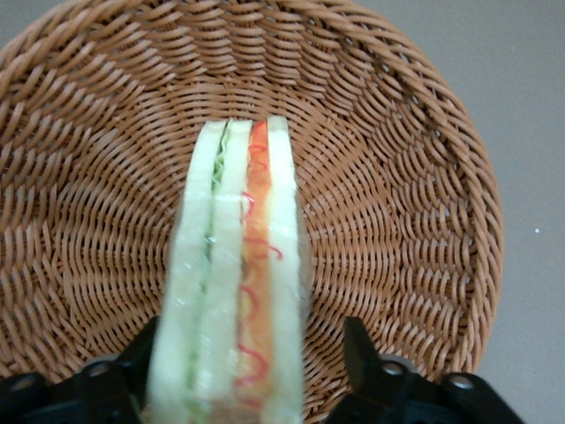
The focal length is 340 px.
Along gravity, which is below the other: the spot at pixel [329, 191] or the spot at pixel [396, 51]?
The spot at pixel [329, 191].
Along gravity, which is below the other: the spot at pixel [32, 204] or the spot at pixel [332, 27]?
The spot at pixel [32, 204].
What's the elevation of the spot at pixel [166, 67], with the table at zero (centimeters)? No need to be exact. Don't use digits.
Two centimetres.
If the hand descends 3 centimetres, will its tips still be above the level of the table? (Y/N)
Y.
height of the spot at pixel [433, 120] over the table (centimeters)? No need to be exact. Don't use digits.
Six centimetres.
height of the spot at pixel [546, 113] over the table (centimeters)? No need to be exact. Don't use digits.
Zero centimetres.
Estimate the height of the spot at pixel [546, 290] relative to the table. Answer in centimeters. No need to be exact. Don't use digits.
Zero centimetres.
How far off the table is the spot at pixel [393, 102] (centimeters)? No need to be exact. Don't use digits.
Four centimetres.
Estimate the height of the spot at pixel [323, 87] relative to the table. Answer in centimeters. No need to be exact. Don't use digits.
Two centimetres.
